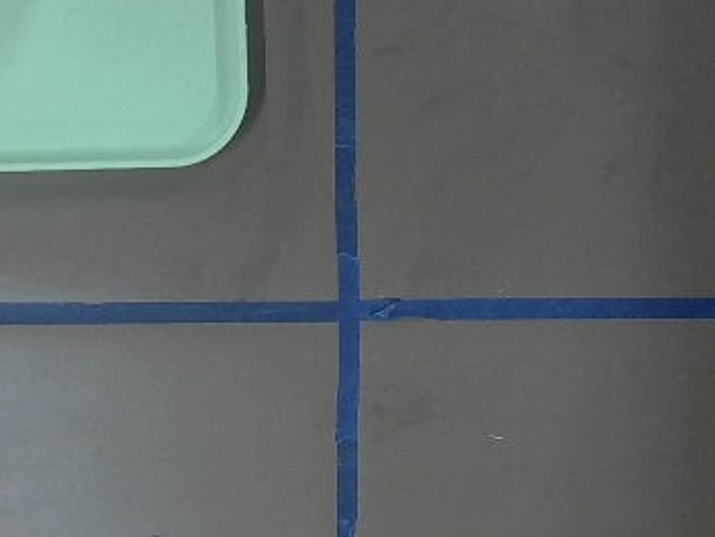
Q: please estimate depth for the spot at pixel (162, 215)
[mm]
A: around 443 millimeters
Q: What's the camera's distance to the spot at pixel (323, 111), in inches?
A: around 17.5 inches
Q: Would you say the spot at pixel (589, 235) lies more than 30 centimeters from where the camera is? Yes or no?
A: yes
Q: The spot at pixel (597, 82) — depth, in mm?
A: around 452 millimeters
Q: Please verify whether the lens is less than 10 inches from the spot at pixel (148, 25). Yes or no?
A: no
